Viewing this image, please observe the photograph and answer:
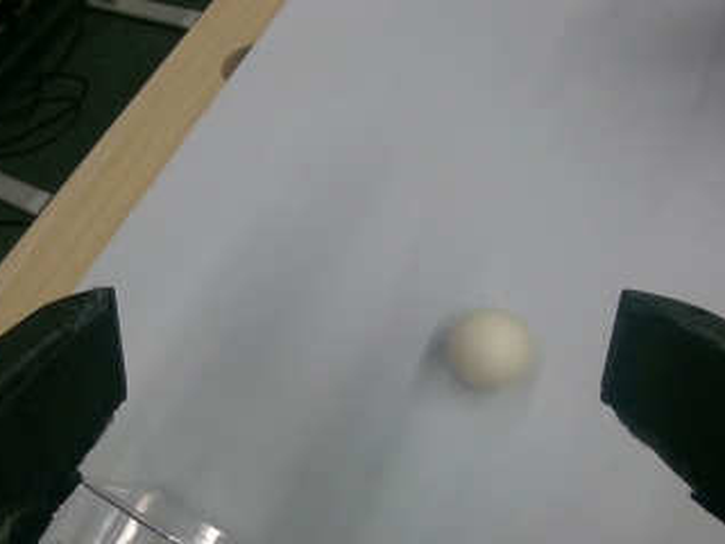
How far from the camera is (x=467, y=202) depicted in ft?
1.046

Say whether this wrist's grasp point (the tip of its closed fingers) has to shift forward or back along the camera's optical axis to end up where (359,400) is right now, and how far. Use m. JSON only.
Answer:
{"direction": "forward", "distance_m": 0.158}

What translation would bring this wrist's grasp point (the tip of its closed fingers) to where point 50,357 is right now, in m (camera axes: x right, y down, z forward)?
(-0.041, 0.004, -0.052)

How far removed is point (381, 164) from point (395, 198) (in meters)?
0.030

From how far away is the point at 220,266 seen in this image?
320 mm

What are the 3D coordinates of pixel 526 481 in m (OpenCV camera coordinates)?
(0.079, 0.102, 0.246)

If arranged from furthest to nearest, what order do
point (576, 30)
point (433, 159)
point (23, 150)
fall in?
point (23, 150)
point (576, 30)
point (433, 159)

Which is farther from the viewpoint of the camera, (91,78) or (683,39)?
(91,78)

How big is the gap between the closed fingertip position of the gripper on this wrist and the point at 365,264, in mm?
195

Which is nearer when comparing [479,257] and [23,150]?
[479,257]

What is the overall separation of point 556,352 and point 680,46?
0.787 feet

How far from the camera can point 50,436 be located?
6.1 cm

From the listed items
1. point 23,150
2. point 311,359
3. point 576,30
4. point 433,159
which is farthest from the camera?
point 23,150

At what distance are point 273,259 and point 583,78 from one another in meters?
0.247

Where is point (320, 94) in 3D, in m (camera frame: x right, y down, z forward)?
(-0.033, -0.137, 0.377)

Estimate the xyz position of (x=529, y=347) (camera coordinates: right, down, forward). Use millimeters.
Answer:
(80, 37, 245)

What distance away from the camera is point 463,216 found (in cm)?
31.5

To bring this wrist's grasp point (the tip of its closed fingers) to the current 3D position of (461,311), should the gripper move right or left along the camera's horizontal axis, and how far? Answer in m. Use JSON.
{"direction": "right", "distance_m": 0.056}

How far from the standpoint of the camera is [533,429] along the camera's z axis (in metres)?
0.256

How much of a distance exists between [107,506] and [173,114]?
0.311m

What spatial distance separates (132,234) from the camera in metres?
0.340

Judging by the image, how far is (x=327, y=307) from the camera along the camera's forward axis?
29.8 centimetres

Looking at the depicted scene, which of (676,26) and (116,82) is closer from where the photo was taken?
(676,26)

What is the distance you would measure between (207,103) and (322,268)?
0.210 m

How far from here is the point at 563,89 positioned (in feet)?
1.145

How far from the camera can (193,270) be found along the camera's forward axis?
1.053ft
